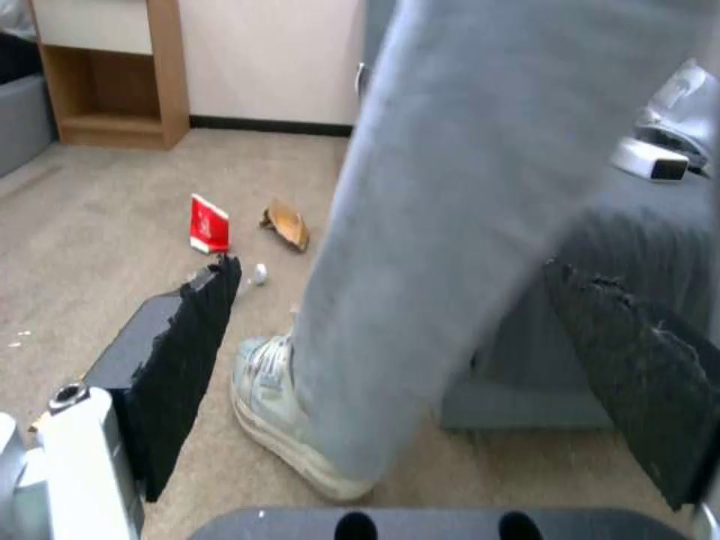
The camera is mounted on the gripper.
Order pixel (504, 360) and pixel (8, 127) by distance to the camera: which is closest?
pixel (504, 360)
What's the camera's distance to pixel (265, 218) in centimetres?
about 104.8 centimeters
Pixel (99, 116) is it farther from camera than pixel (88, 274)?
yes
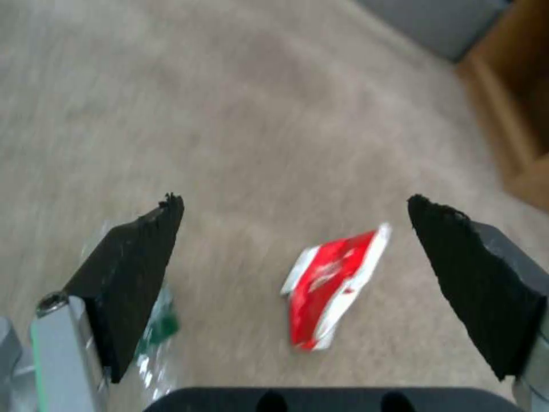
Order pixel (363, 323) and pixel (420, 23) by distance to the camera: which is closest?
pixel (363, 323)
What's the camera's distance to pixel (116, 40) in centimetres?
about 39.4 centimeters
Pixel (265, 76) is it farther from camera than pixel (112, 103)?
yes
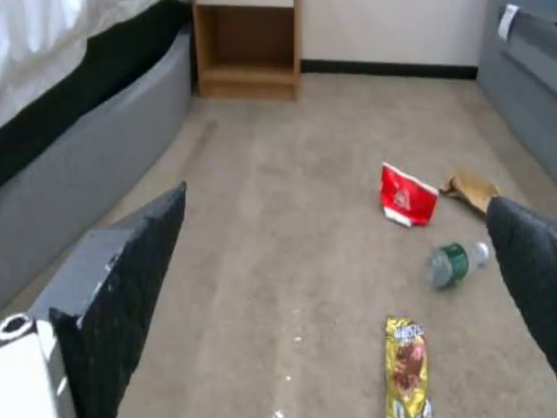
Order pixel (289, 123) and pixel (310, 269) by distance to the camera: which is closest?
pixel (310, 269)
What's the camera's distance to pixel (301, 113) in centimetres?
about 148.7 centimeters
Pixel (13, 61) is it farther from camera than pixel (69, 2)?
no
